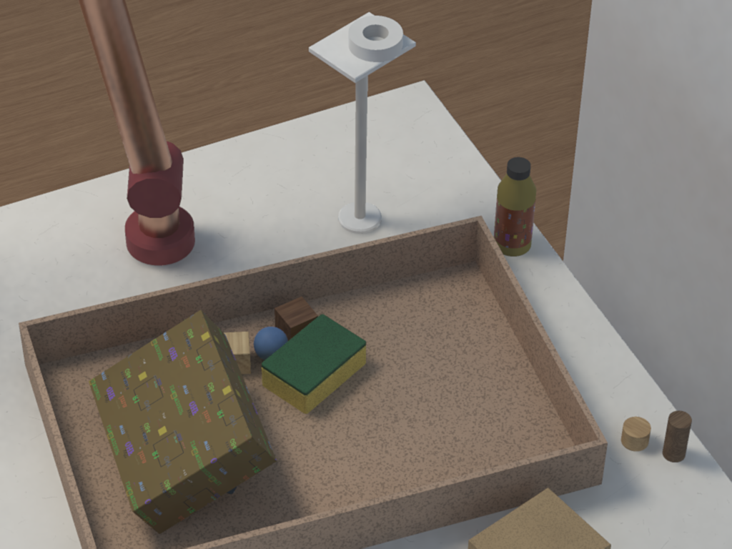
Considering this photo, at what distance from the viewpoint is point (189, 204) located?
2.774 meters

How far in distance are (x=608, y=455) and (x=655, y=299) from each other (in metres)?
0.692

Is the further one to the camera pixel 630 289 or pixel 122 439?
pixel 630 289

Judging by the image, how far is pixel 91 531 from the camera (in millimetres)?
2381

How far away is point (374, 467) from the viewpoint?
2.452 meters

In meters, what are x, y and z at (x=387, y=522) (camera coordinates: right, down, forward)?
(0.024, 0.280, 2.353)

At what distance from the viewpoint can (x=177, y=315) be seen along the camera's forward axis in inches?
101.75

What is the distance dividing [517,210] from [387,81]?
1.789 metres

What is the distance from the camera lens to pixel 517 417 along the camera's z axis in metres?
2.510

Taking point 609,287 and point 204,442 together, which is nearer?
point 204,442

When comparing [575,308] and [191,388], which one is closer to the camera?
[191,388]

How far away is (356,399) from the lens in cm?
252.7

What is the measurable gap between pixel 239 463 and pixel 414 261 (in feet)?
1.461

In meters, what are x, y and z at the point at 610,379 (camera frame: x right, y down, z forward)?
(0.301, 0.130, 2.559)

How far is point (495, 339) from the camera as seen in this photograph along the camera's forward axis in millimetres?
2601

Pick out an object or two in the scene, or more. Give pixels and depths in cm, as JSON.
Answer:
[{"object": "bottle", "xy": [515, 209], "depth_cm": 265.0}, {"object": "block", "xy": [294, 317], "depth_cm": 257.0}]

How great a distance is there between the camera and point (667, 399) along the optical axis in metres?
2.537

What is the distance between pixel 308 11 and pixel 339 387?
2153mm
